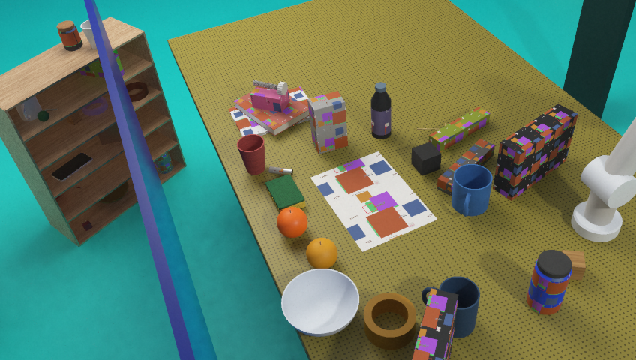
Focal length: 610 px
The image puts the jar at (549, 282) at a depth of 1.21 m.
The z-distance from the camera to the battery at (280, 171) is 1.66 m.
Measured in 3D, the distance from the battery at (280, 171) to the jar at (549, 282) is 0.75 m.
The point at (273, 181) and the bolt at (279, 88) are 0.32 m apart.
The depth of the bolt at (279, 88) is 1.77 m.
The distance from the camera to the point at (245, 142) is 1.67 m.
